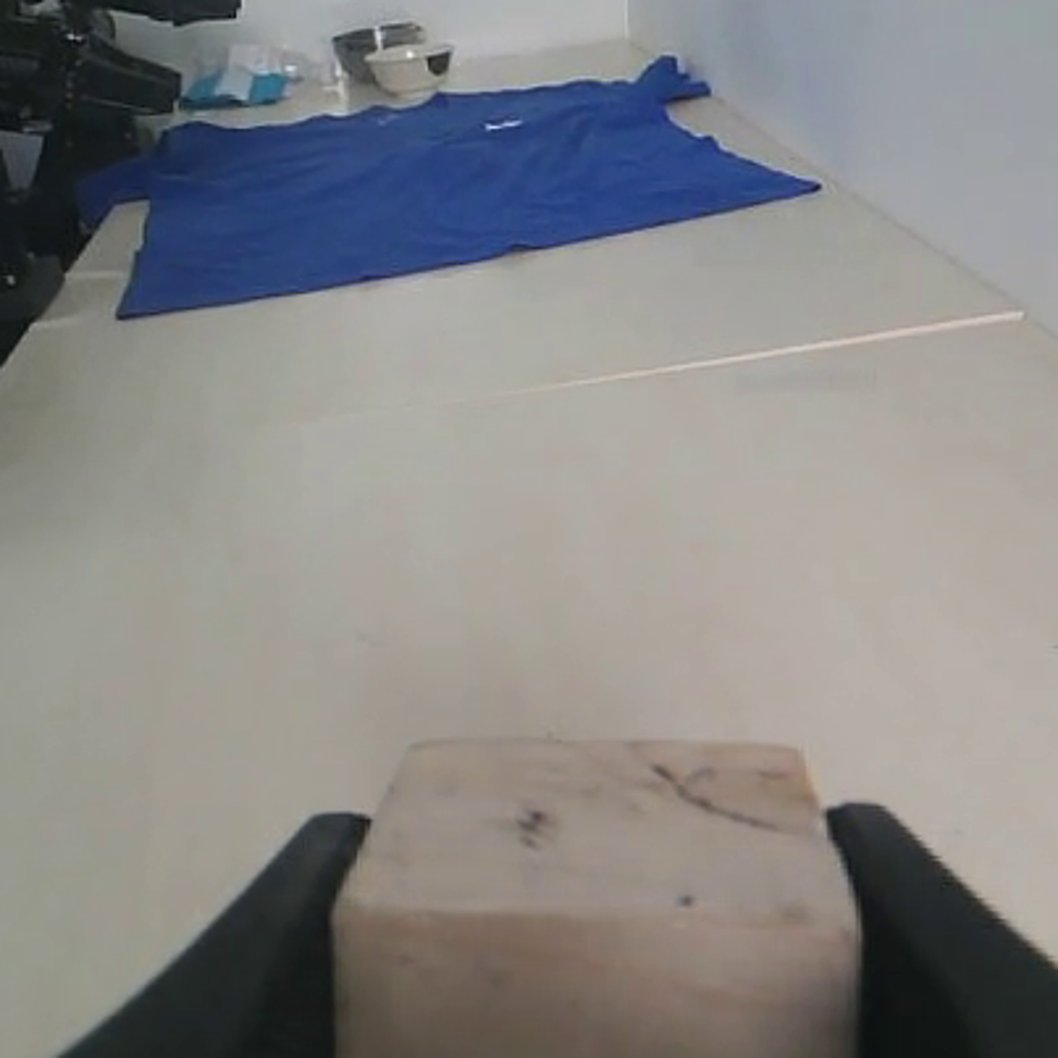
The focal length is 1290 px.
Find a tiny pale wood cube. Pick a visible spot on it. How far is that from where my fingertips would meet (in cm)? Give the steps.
Where the fingertips would meet: pixel (598, 910), depth ≈ 12.0 cm
Tiny pale wood cube: pixel (599, 938), depth ≈ 9.7 cm
Forward = object depth - fingertip depth = 9.7 - 12.0 = -2.3 cm
Right of the fingertips ≈ 0.0 cm
Down from the fingertips ≈ -0.4 cm
Total distance = sqrt(forward^2 + right^2 + down^2) = sqrt((-2.3)^2 + 0.0^2 + (-0.4)^2) = 2.3 cm
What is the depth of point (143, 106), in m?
1.05
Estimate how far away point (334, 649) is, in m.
0.57
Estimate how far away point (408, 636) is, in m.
0.58
